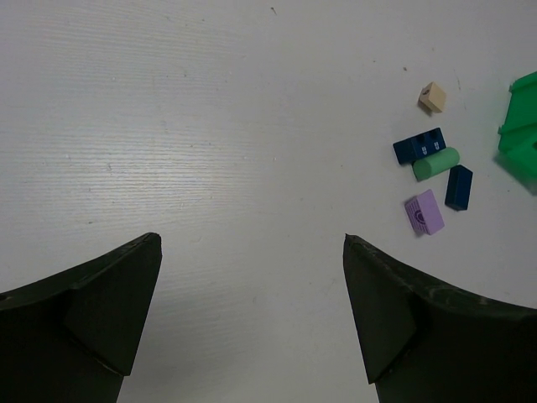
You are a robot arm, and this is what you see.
If your eyes travel down the frame, which of the lilac block located at [422, 207] or the blue block located at [420, 146] is the final one they meet?
Options: the lilac block | the blue block
the lilac block
Suppose a robot must pull the mint green cylinder located at [428, 167], not push it, so it ends up further off-centre in the image. Which side of the mint green cylinder located at [428, 167] should the gripper hold, right or left?
Options: left | right
right
